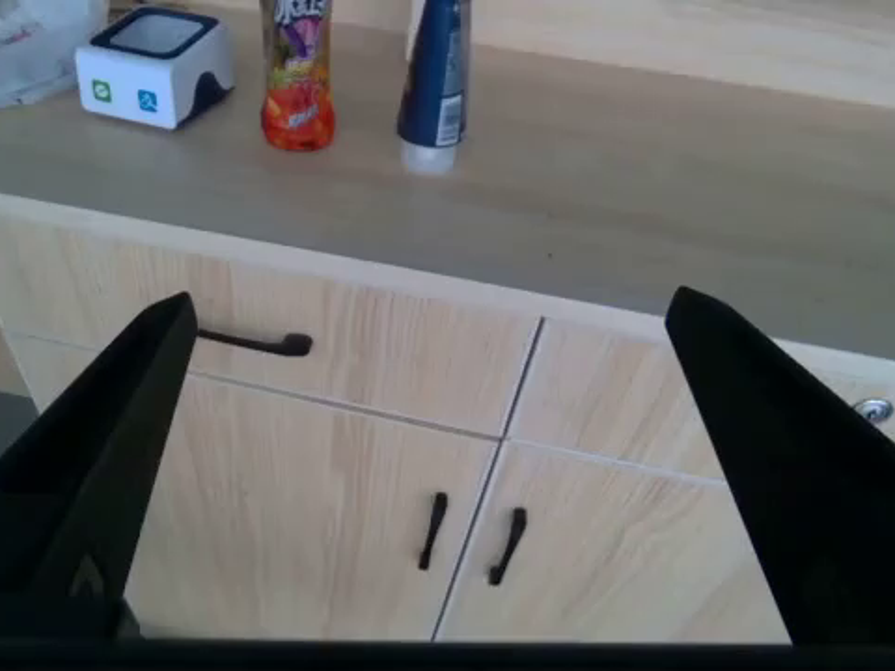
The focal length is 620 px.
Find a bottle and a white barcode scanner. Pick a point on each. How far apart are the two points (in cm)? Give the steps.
Bottle: at (301, 84), depth ≈ 48.7 cm
White barcode scanner: at (155, 64), depth ≈ 50.1 cm
Gap in the image plane ≈ 12.4 cm
Depth gap = 50.1 − 48.7 = 1.4 cm
Straight-line distance = √(gap in the image plane² + depth gap²) = √(12.4² + 1.4²) = 12.5 cm
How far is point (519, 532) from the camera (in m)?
0.598
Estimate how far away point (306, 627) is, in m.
0.953
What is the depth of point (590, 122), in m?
0.618
